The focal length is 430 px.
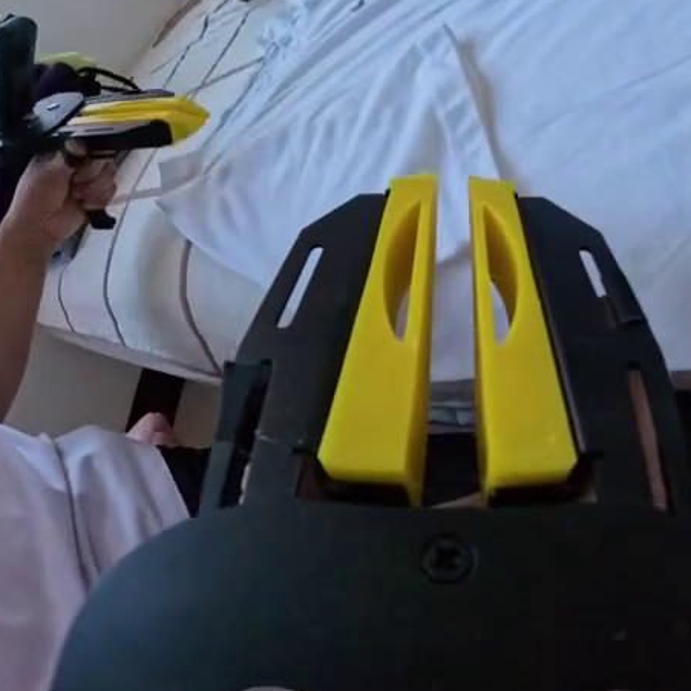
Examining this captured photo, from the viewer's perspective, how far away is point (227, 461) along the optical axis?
7.4 centimetres

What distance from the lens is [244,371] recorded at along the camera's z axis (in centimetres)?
8.3

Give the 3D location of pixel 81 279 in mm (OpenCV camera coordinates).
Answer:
(-378, -71, 568)

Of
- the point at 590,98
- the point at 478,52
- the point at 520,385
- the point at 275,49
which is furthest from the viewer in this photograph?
the point at 275,49

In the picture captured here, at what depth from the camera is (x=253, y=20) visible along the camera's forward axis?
1.820ft

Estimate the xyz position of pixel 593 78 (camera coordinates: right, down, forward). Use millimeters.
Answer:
(133, -145, 178)

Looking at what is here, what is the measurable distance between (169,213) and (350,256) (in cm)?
38.0

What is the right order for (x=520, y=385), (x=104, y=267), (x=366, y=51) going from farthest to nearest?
(x=104, y=267) → (x=366, y=51) → (x=520, y=385)

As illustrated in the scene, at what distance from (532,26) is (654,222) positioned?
0.569 feet

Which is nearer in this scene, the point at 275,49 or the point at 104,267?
the point at 275,49

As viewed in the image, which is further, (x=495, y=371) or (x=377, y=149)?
(x=377, y=149)

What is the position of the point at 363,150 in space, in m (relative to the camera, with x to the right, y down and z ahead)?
(0.008, -0.127, 0.267)

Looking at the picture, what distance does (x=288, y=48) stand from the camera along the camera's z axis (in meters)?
0.40

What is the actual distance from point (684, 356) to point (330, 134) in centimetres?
27.2

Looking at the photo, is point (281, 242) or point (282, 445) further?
point (281, 242)

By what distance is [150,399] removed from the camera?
4.336ft

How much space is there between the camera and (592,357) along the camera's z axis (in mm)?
69

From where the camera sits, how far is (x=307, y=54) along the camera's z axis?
0.36 meters

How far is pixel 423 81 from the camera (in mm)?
248

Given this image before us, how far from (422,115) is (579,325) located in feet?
0.72

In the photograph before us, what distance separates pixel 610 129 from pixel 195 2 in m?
1.25

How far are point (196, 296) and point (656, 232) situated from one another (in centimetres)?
34.8

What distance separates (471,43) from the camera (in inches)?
9.53
